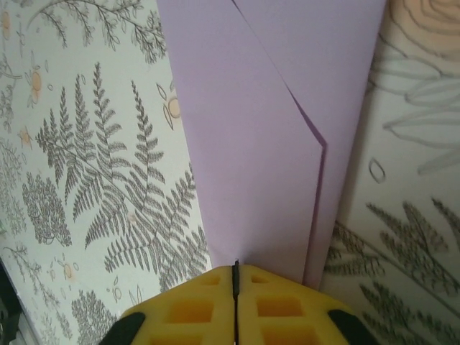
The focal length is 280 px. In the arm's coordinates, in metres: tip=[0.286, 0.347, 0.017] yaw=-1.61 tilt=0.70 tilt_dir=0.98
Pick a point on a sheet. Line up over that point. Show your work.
Sheet: pixel (259, 144)
Spot straight below the gripper: (242, 274)
Offset right in the picture: about 0.009 m
Offset up in the picture: about 0.044 m
Picture right, in the arm's axes = (cos(yaw), sin(yaw)) = (cos(-1.61), sin(-1.61)) = (-0.039, -0.999)
Picture up, in the arm's axes = (-sin(yaw), cos(yaw)) = (0.999, -0.039)
Move = offset right * picture right + offset up * picture up = 0.009 * (-0.039, -0.999) + 0.044 * (0.999, -0.039) = (0.044, -0.011) m
New position = tip + move = (0.286, 0.347) + (0.044, -0.011) = (0.330, 0.336) m
Distance to move = sqrt(0.044^2 + (-0.011)^2) = 0.045 m
Lined up before the move (within 0.02 m)? 0.045 >= 0.02, so no
